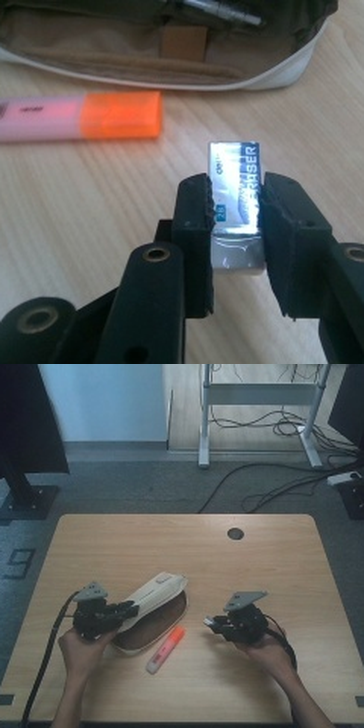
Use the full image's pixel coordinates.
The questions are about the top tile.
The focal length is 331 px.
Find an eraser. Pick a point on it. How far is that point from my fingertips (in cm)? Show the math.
Where the fingertips would meet: at (233, 201), depth: about 11.2 cm
Eraser: at (235, 205), depth: about 9.3 cm
Ahead = object depth - fingertip depth = 9.3 - 11.2 = -1.9 cm
Right of the fingertips: about -0.1 cm
Down from the fingertips: about 0.0 cm
Straight-line distance = sqrt(ahead^2 + right^2 + down^2) = sqrt((-1.9)^2 + (-0.1)^2 + 0.0^2) = 1.9 cm
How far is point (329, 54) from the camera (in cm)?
19.9
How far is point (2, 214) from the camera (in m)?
0.160
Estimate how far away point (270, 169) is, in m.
0.164
